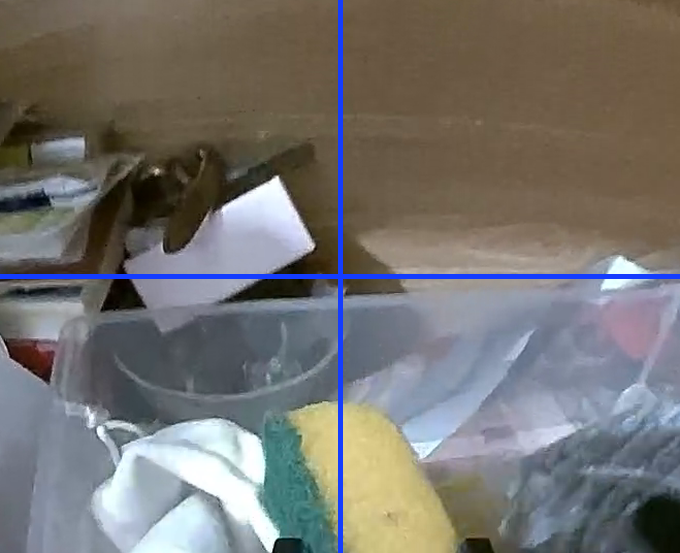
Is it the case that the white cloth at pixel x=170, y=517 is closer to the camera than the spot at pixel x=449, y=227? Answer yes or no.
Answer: yes
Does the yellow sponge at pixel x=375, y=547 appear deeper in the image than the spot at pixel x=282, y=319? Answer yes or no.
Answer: no
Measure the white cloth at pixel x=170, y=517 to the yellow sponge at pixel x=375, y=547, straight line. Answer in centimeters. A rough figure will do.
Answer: 5cm
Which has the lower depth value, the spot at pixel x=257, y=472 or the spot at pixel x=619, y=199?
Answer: the spot at pixel x=257, y=472
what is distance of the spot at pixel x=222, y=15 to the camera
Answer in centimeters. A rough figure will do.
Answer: 27cm
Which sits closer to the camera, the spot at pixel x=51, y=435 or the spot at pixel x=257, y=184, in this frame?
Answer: the spot at pixel x=51, y=435
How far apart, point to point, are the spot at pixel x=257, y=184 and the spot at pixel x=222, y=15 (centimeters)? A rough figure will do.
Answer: 9cm
